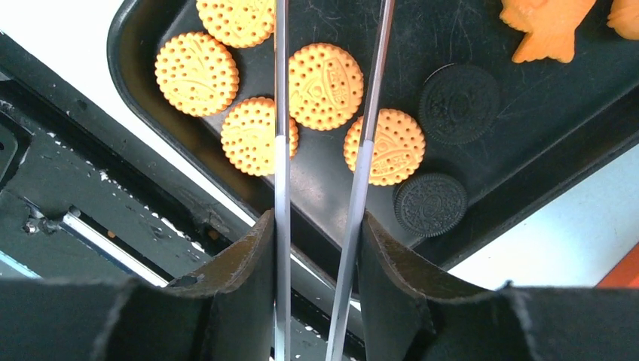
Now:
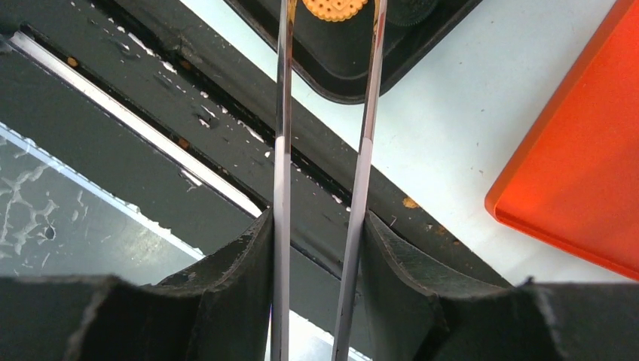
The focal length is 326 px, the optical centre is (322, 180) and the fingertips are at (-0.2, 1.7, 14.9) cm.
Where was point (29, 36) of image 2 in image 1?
[76, 215]
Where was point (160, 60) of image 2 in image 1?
[190, 241]
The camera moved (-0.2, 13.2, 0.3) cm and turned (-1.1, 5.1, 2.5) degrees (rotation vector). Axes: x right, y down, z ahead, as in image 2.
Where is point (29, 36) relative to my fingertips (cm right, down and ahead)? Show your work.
Match in image 1: (76, 215)
Lens distortion: small
With the camera's turn undone = (76, 215) rotated by (1.1, -5.1, -2.5) degrees = (30, 223)
Shift in y = 223 - 36 = 187 px
Pixels from centre = 223 - 180 = 43 px
Depth = (focal length * move down - pixels from centre * move ahead) / shift = (326 * 13.2 - 43 * 0.3) / 187 = (4303.2 - 12.9) / 187 = 4290.3 / 187 = 22.9 cm
Right of the camera: about -20.8 cm
Down from the camera: about -10.3 cm
From the fingertips = (right, down, depth) - fingertips = (-20.8, -10.3, 22.9) - (-0.2, 1.7, 14.9) = (-20.6, -12.0, 8.0) cm
Between the fingers? no
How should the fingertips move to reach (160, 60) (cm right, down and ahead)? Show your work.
Match in image 1: (190, 241)
Lens distortion: small
With the camera's turn undone = (190, 241) rotated by (1.1, -5.1, -2.5) degrees = (158, 243)
Shift in y = 243 - 60 = 183 px
Pixels from centre = 243 - 180 = 63 px
Depth = (focal length * move down - pixels from centre * move ahead) / shift = (326 * 13.2 - 63 * 0.3) / 183 = (4303.2 - 18.9) / 183 = 4284.3 / 183 = 23.4 cm
Right of the camera = (x - centre x) * depth / focal length = (160 - 322) * 23.4 / 326 = -11.6 cm
Down from the camera = (y - centre y) * depth / focal length = (60 - 180) * 23.4 / 326 = -8.6 cm
From the fingertips = (right, down, depth) - fingertips = (-11.6, -8.6, 23.4) - (-0.2, 1.7, 14.9) = (-11.4, -10.3, 8.5) cm
Between the fingers? no
